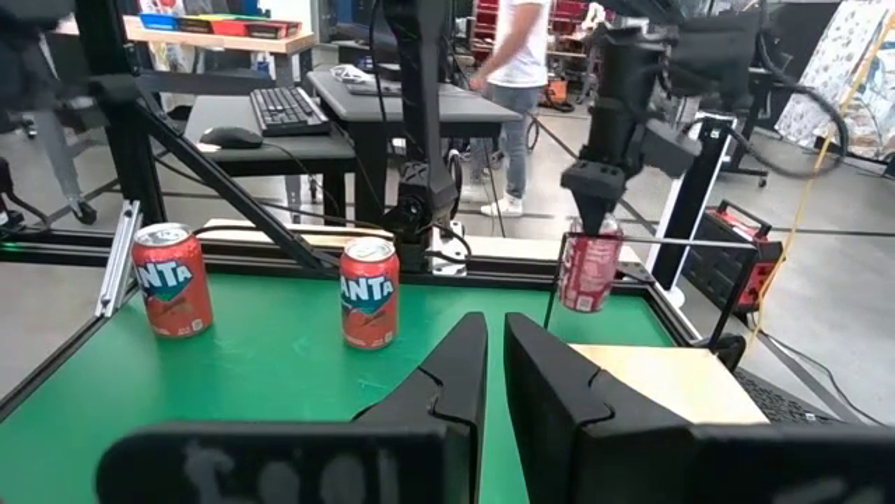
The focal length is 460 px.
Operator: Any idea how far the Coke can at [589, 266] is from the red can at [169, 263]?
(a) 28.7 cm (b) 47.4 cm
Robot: (b)
